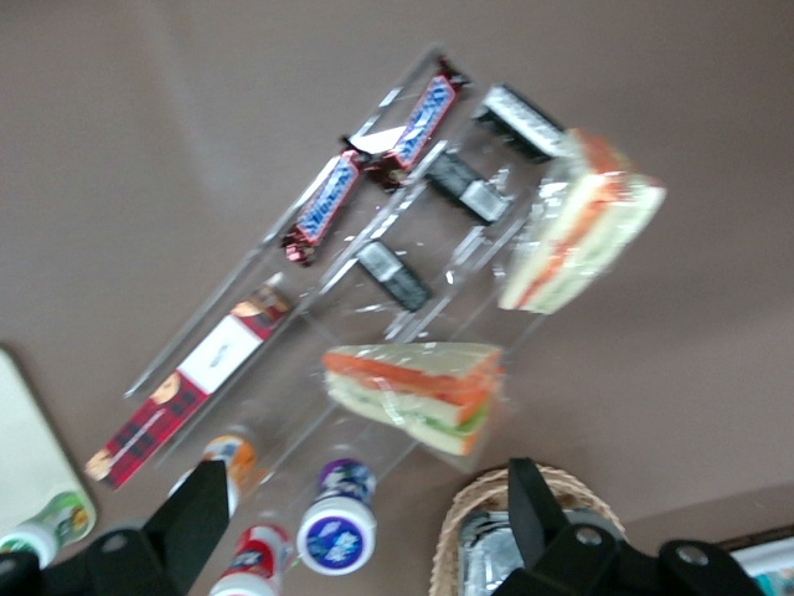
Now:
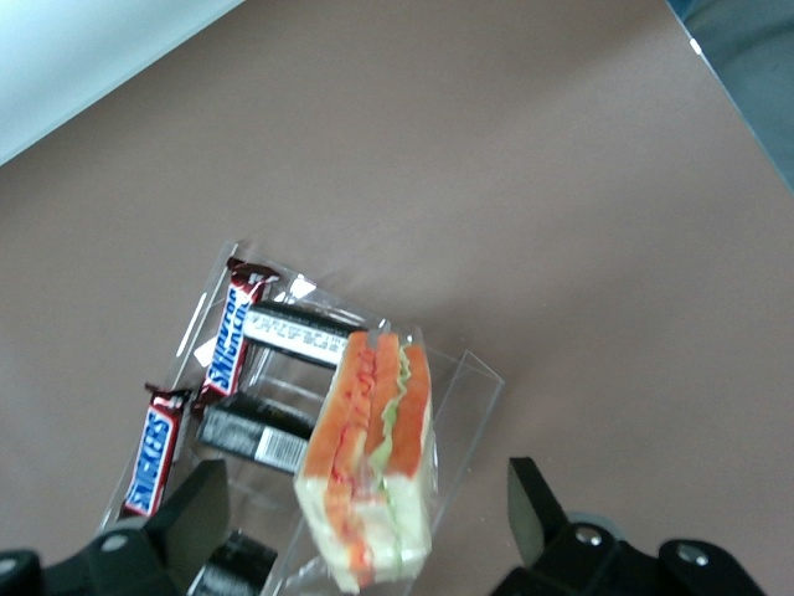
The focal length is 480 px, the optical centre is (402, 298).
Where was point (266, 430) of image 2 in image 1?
[475, 181]
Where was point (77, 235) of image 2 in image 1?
out of view
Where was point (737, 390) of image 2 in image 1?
[766, 296]
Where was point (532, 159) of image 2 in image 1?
[694, 62]
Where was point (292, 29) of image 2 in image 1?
out of view
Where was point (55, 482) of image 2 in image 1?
[221, 200]
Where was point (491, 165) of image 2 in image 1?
[660, 56]
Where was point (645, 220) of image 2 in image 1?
[758, 143]
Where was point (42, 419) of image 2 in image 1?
[225, 144]
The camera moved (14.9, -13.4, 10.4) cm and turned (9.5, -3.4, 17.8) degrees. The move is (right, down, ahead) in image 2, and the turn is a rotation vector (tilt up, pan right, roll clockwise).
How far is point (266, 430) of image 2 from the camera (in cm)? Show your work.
In image 1: (475, 181)
Lens distortion: small
Corrected for the turn = (475, 181) rotated by (-9.5, 3.4, -17.8) degrees = (475, 240)
Parallax in x = 475 - 266 = 209 px
Pixels from centre = 475 - 402 = 73 px
Depth = (focal length × move right - pixels from centre × move ahead) / parallax = (480 × 14.9 - 73 × 10.4) / 209 = (7152 - 759.2) / 209 = 6392.8 / 209 = 30.6 cm
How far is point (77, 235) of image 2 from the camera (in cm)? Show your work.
In image 1: out of view, so can't triangulate
Depth ≈ 44.9 cm
